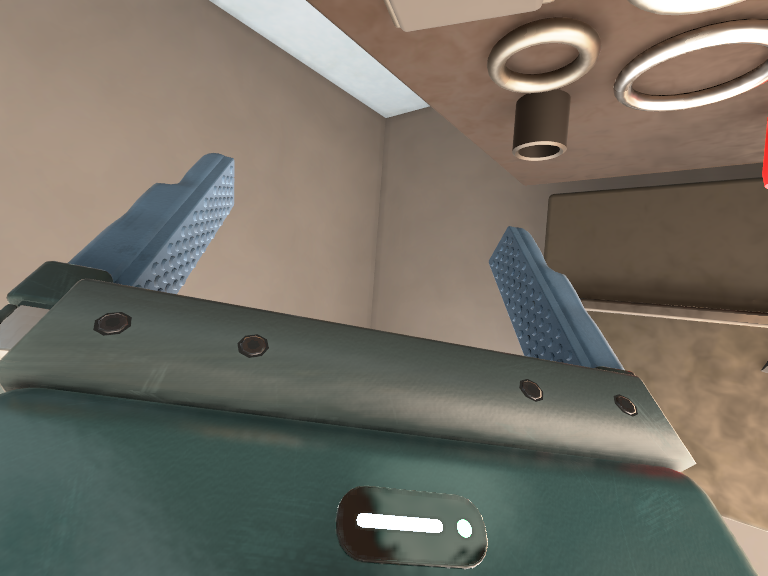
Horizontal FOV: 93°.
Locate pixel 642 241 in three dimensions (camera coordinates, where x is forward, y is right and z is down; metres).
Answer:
(1.172, 0.834, -0.150)

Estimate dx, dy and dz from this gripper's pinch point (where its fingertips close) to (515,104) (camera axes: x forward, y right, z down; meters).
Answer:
(0.616, 0.281, -0.357)

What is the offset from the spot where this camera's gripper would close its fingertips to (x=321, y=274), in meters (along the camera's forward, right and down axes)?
(2.081, -0.380, -0.053)

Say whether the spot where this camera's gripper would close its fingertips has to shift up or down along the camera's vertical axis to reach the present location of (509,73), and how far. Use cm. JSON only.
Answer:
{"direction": "up", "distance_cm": 34.2}

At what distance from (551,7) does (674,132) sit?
557mm

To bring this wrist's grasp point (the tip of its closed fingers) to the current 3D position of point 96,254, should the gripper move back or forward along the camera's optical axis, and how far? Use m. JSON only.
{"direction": "back", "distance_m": 0.069}

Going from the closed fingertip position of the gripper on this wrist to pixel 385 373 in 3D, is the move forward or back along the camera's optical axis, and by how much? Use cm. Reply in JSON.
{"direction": "back", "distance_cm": 8.8}

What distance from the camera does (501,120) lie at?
0.842 metres

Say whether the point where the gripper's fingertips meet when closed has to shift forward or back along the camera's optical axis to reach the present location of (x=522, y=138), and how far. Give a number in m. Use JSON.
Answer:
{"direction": "forward", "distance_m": 0.574}

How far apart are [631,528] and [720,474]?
1452 mm

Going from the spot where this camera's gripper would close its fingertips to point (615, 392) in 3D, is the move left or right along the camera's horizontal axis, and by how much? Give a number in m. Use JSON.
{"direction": "right", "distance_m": 0.051}

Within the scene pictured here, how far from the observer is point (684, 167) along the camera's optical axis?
105.0cm

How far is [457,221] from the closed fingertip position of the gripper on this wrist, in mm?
2183

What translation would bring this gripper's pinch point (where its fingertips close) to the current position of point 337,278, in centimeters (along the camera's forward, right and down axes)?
(219.3, -29.6, -3.1)

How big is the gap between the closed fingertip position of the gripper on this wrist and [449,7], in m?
0.461

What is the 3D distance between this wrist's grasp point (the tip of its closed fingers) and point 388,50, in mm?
599

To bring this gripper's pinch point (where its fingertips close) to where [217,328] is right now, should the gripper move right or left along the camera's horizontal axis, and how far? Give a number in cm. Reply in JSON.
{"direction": "left", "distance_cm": 2.4}

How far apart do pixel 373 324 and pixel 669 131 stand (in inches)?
80.14

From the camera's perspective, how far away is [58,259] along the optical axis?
1257 mm

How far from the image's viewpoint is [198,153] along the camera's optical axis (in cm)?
160.3
